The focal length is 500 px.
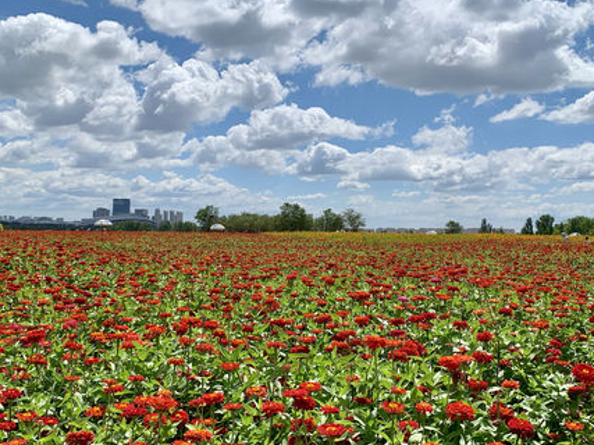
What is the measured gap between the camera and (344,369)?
4.84 m

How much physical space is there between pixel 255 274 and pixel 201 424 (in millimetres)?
7639

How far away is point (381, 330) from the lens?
5943mm

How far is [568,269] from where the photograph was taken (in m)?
13.9

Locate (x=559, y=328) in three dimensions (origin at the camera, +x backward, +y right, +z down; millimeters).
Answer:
(-6639, 3533, 1438)

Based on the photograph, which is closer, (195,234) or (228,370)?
(228,370)

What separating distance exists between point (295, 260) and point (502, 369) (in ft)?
28.2

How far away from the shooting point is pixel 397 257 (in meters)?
16.8

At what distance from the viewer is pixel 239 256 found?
51.3 ft

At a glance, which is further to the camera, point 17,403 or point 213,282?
point 213,282

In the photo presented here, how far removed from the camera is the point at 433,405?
391 cm

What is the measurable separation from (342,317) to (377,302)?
1.96 metres

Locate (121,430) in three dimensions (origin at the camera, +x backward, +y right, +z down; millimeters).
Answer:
(-3756, -1315, 1570)

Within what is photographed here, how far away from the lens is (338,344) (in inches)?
176

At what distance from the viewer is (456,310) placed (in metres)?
7.67

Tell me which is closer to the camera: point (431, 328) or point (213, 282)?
point (431, 328)

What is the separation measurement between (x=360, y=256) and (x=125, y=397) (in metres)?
14.2

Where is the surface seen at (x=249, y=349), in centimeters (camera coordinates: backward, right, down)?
(-565, -53, 145)

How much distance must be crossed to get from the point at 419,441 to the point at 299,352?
55.8 inches

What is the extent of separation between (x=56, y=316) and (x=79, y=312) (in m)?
1.18

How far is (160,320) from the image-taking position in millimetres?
6782

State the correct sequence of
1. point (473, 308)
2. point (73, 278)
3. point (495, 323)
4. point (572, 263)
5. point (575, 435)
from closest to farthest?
1. point (575, 435)
2. point (495, 323)
3. point (473, 308)
4. point (73, 278)
5. point (572, 263)

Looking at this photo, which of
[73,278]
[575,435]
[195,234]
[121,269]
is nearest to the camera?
[575,435]
